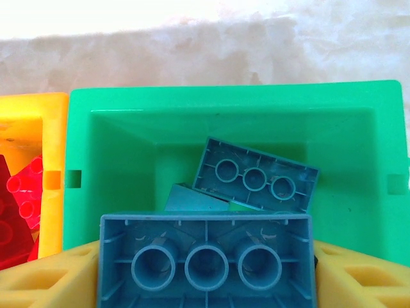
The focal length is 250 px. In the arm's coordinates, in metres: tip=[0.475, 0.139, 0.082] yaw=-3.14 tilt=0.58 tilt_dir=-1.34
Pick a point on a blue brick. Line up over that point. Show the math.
Blue brick: at (205, 257)
Where the gripper would land: (206, 252)
Offset right in the picture ≈ 0.002 m
Offset up in the picture ≈ 0.002 m
Picture right, in the arm's axes = (cos(yaw), sin(yaw)) = (cos(-3.14), sin(-3.14)) = (-1.000, -0.002)
Picture up, in the arm's axes = (-sin(yaw), cos(yaw)) = (0.002, -1.000)
Move = offset right · picture right + offset up · picture up = 0.002 · (-1.000, -0.002) + 0.002 · (0.002, -1.000) = (-0.002, -0.002) m
Goal = tip + move = (0.475, 0.139) + (-0.002, -0.002) = (0.473, 0.137) m
Distance to move = √((-0.002)² + (-0.002)²) = 0.003 m
Lined up already (within 0.02 m)? 0.003 < 0.02, so yes
